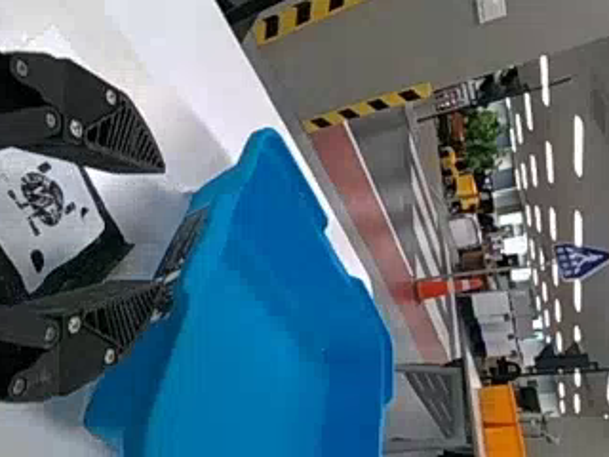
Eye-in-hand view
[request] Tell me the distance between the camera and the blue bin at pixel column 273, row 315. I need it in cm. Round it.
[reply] 41cm.
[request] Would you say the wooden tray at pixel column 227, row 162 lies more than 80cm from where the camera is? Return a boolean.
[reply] I can't answer that: there isn't a wooden tray in the photo.
